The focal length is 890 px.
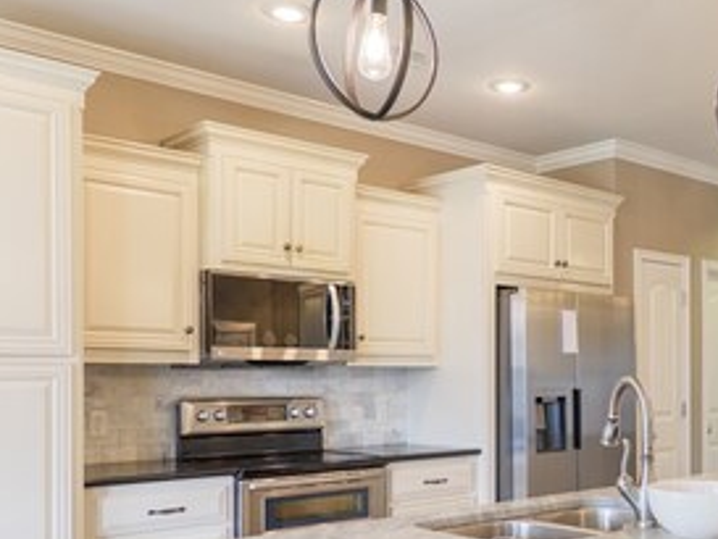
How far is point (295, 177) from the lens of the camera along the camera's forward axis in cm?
414

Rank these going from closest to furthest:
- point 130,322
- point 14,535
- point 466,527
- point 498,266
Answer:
point 466,527, point 14,535, point 130,322, point 498,266

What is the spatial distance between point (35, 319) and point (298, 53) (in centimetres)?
153

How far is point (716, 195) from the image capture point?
5633mm

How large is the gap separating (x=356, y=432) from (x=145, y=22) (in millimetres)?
2098

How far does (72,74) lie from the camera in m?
3.42

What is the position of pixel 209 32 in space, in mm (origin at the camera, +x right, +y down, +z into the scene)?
(-550, -904, 3811)

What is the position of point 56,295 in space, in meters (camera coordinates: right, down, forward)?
(-1.00, 0.11, 3.31)

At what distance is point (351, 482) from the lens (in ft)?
12.6

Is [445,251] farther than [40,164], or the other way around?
[445,251]

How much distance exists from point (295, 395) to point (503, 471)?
108cm

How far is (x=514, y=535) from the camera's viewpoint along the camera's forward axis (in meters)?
2.25

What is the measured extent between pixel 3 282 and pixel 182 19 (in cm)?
120

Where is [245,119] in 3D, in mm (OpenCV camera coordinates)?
(-495, -682, 4483)

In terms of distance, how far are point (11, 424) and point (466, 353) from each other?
211 cm

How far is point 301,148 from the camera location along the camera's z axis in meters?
4.15

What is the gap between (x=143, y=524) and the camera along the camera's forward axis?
11.2 ft

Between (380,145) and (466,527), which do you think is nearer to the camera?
(466,527)

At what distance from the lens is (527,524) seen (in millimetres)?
2277

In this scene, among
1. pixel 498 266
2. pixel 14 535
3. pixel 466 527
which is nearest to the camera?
pixel 466 527

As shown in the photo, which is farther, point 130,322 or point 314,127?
point 314,127

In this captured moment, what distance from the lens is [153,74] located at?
4211 mm

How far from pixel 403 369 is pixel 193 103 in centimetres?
165
